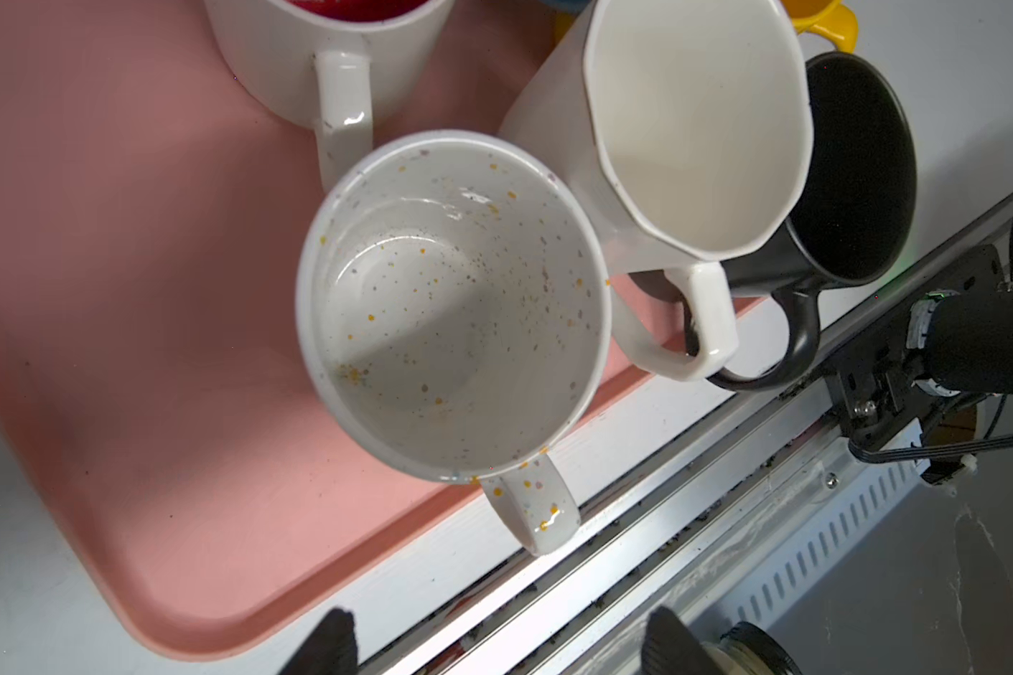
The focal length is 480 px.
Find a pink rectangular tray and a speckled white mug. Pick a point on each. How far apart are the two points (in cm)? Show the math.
Pink rectangular tray: pixel (85, 195), depth: about 17.6 cm
Speckled white mug: pixel (453, 276), depth: about 22.4 cm
Offset across the image: about 13.2 cm
Depth offset = 22.4 - 17.6 = 4.8 cm
Total distance = sqrt(offset across the image^2 + depth offset^2) = sqrt(13.2^2 + 4.8^2) = 14.0 cm
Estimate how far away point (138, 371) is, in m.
0.183
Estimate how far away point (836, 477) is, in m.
0.321
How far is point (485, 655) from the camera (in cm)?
23.9
